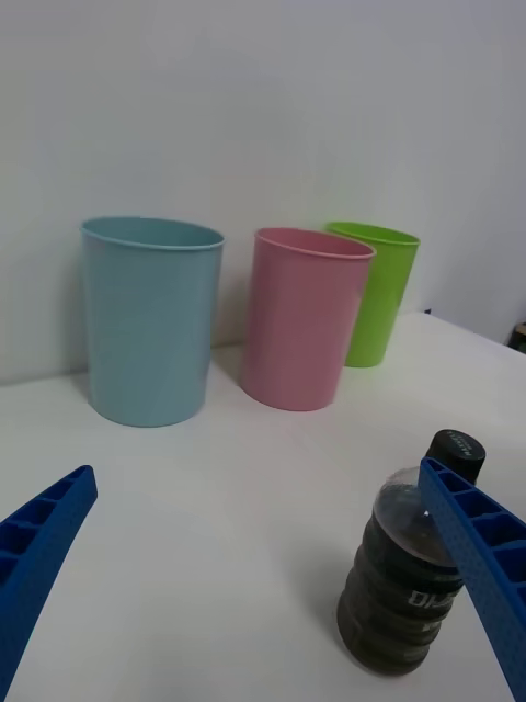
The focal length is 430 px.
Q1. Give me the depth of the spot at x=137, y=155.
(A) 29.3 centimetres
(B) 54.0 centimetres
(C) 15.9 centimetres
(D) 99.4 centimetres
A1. (B) 54.0 centimetres

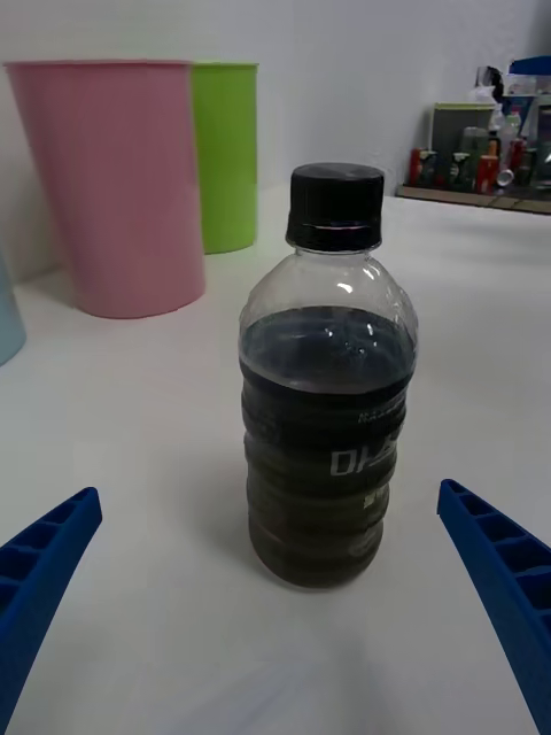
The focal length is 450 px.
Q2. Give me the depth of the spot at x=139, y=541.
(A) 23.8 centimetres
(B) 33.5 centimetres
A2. (A) 23.8 centimetres

